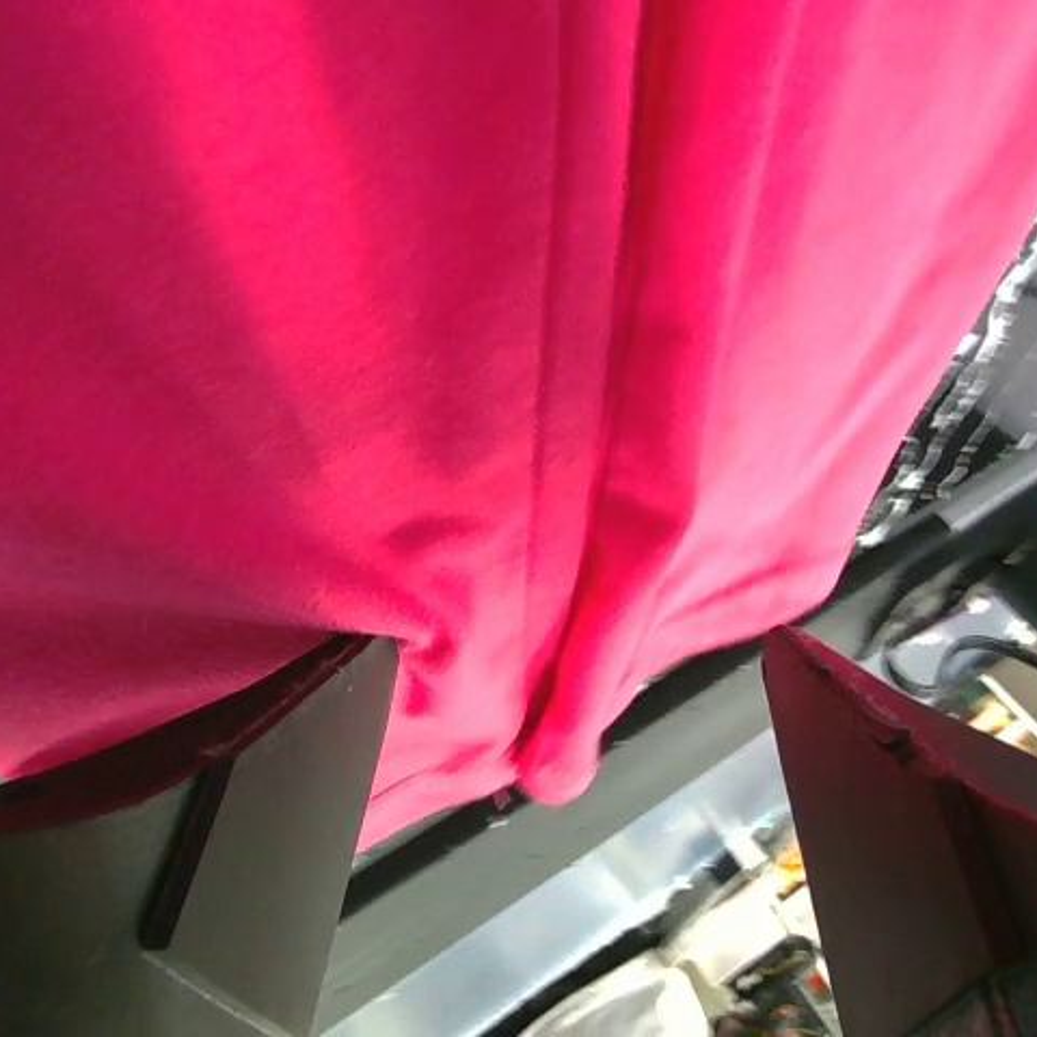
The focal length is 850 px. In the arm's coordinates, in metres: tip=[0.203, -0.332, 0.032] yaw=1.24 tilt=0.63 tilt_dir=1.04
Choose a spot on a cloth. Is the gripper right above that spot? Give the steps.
Cloth: at (504, 335)
Spot straight below the gripper: (529, 581)
Error right in the picture ≈ 0.002 m
Error up in the picture ≈ 0.057 m
Picture right, in the arm's axes = (cos(yaw), sin(yaw)) = (cos(1.24), sin(1.24)) = (0.325, 0.946)
Picture up, in the arm's axes = (-sin(yaw), cos(yaw)) = (-0.946, 0.325)
Move = error right · picture right + error up · picture up = 0.002 · (0.325, 0.946) + 0.057 · (-0.946, 0.325) = (-0.053, 0.020) m
Target = tip + move = (0.203, -0.332) + (-0.053, 0.020) = (0.150, -0.312) m
Length of the move = √((-0.053)² + 0.020²) = 0.057 m
Lined up (within 0.02 m)? 0.057 ≥ 0.02, so no
